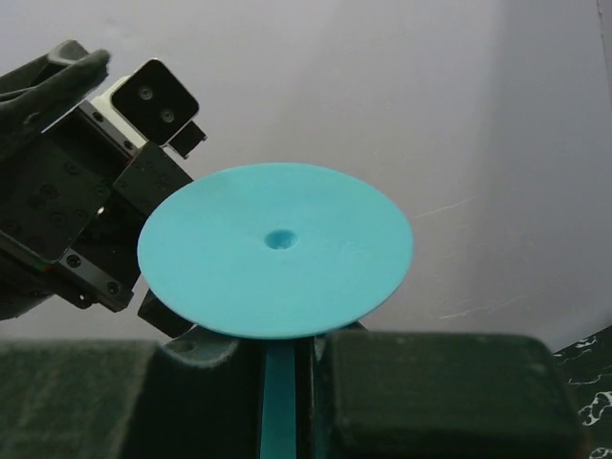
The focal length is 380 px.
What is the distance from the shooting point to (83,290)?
0.552ft

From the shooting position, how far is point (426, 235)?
598 mm

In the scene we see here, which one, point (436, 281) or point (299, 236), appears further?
point (436, 281)

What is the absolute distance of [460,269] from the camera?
2.041 ft

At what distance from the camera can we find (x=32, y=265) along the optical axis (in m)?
0.150

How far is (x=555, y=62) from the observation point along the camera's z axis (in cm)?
56.0

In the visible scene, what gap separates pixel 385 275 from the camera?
9.3 cm

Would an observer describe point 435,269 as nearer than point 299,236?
No

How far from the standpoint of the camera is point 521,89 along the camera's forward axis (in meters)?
0.562

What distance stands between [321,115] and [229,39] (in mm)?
156

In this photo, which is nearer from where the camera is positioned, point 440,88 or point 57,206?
point 57,206

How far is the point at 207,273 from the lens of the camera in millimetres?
91

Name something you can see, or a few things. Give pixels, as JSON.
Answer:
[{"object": "cyan wine glass", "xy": [275, 251]}]

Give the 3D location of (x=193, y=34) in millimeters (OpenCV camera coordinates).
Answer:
(-147, -257, 485)

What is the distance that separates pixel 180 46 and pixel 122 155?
35.0 cm

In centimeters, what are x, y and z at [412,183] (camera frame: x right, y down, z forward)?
(16.2, -7.6, 57.4)

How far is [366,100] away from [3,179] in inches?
18.65

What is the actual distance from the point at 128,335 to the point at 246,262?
1.862ft
